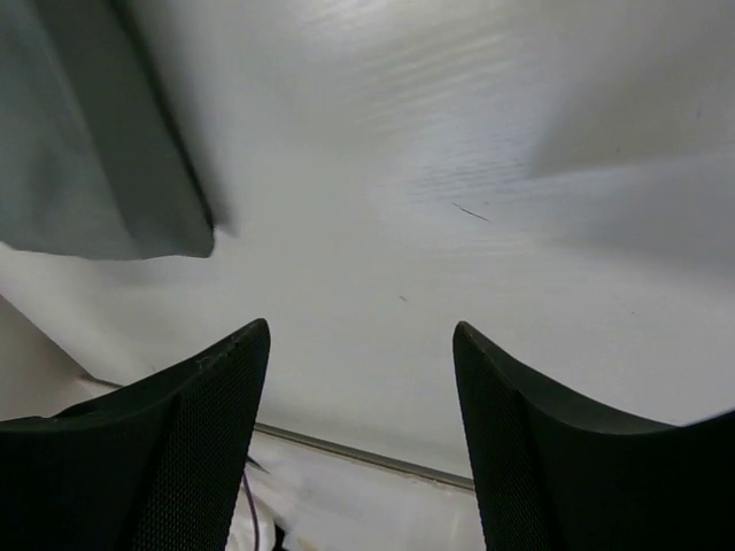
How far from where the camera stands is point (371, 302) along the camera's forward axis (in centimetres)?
25.4

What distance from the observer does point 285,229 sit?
24.3 centimetres

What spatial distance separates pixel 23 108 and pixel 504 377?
8.52 inches

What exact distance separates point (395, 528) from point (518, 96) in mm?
507

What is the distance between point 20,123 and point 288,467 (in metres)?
0.460

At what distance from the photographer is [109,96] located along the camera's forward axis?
190mm

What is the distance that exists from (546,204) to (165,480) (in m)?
0.146

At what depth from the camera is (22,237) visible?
9.87 inches

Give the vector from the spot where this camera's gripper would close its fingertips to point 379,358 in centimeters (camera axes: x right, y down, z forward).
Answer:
(0.7, 3.7, 14.1)

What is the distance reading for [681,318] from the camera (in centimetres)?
17.2

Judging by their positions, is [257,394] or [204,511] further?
[257,394]

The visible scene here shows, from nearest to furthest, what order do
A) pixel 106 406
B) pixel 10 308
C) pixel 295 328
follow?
pixel 106 406 < pixel 295 328 < pixel 10 308

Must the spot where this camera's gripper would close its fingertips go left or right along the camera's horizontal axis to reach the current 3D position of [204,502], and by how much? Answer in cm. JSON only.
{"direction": "left", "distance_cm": 3.1}

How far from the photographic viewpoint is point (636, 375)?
0.202 metres

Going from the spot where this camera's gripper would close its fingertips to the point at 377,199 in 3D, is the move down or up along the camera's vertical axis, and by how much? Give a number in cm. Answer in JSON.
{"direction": "up", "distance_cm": 5.1}

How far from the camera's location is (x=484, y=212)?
180 mm

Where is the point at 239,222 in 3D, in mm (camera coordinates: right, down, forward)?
(-79, -29, 258)

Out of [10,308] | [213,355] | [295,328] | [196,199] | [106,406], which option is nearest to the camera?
[106,406]

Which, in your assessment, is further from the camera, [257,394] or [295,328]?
[295,328]

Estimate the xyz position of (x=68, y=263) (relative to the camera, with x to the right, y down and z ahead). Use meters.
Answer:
(-0.295, -0.008, 0.425)

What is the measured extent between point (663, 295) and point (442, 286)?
0.092 meters

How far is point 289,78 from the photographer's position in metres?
0.178

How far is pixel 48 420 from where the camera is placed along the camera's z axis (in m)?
0.066

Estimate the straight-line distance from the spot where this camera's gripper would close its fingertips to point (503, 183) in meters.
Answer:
0.076

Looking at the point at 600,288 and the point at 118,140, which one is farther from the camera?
the point at 118,140

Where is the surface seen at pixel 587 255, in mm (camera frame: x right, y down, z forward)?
(80, -6, 172)
